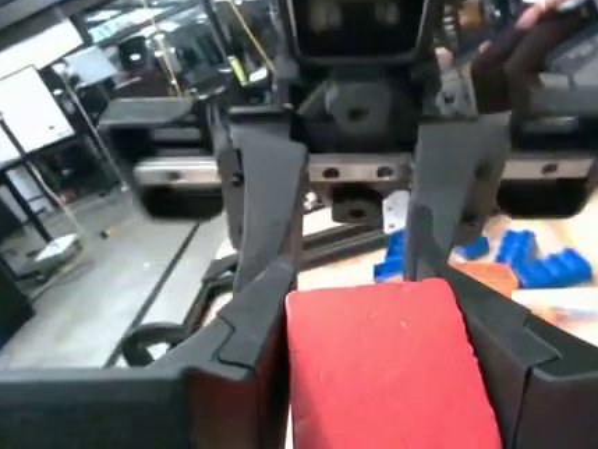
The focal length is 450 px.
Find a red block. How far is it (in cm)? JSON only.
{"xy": [384, 364], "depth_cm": 7.4}
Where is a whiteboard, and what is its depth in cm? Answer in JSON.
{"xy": [18, 95], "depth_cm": 382.5}
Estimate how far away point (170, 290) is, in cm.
283.0
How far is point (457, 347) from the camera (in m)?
0.07
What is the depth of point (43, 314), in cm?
325.4
